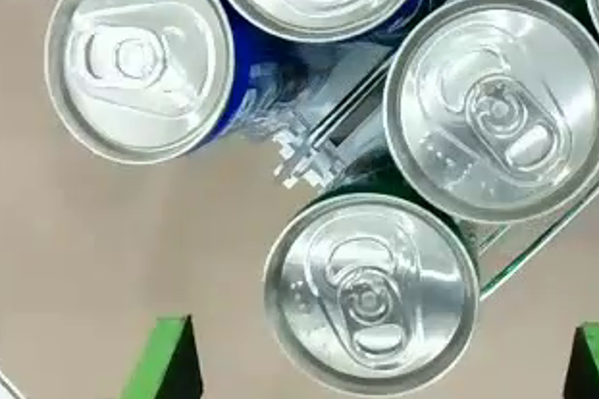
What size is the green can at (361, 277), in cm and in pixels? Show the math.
Physical size: about 5.2 cm
Endpoints: (300, 214), (448, 366)
Apparent size = sqrt((448 - 300)^2 + (366 - 214)^2) = 212 px
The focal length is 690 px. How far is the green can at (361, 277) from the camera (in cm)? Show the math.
Depth = focal length * physical size / apparent size = 690 * 5.2 / 212 = 16.9 cm
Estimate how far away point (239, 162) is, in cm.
30.9
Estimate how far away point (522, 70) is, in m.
0.15
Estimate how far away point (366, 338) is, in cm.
16.3
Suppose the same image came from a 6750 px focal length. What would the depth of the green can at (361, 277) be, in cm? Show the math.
Depth = focal length * physical size / apparent size = 6750 * 5.2 / 212 = 165.6 cm
